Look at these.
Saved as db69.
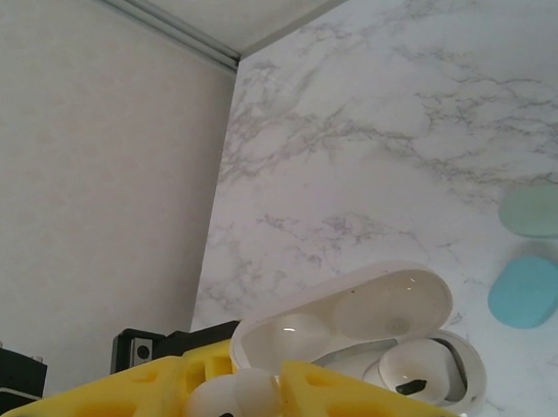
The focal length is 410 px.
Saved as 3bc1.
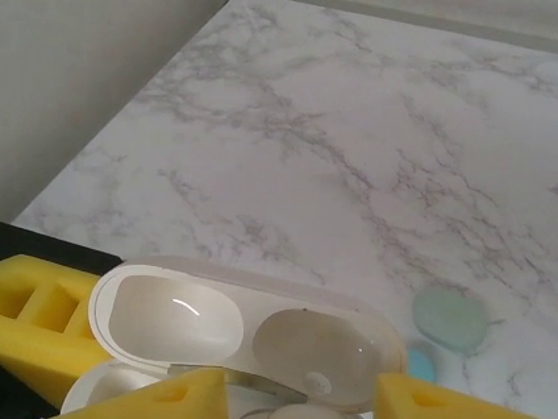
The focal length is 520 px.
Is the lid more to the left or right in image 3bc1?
left
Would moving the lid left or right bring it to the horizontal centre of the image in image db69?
left
